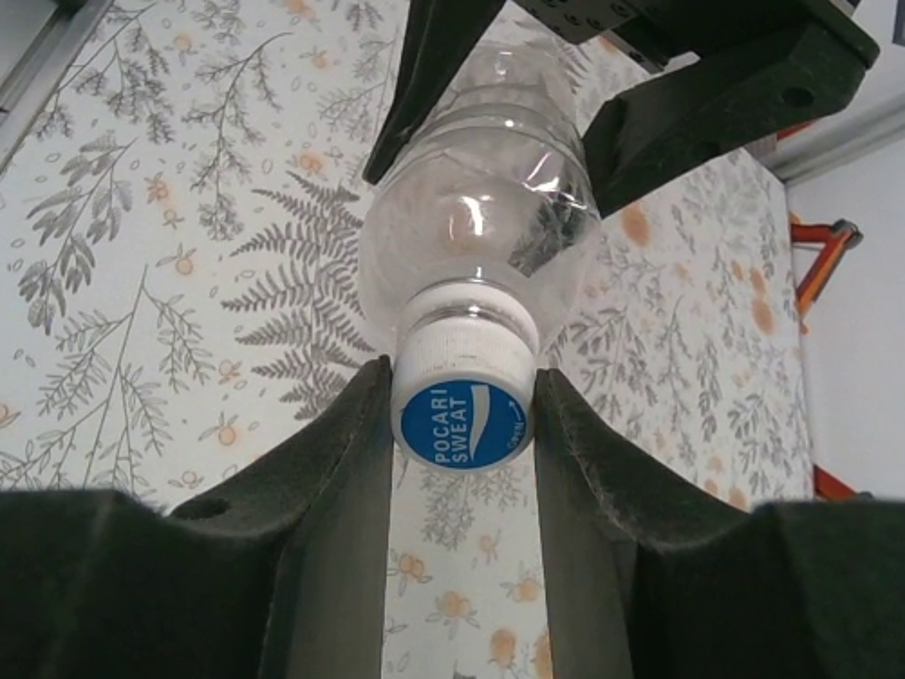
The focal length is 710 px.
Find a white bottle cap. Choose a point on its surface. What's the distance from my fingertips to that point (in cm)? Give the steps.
Where the fingertips would meet: at (468, 384), depth: about 14.9 cm
White bottle cap: at (466, 367), depth: about 13.7 cm
Forward = object depth - fingertip depth = 13.7 - 14.9 = -1.2 cm
Right of the fingertips: about 0.0 cm
Down from the fingertips: about -0.5 cm
Distance = sqrt(forward^2 + right^2 + down^2) = sqrt((-1.2)^2 + 0.0^2 + (-0.5)^2) = 1.3 cm
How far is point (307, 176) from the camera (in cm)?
42.9
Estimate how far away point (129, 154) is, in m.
0.362
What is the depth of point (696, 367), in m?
0.631
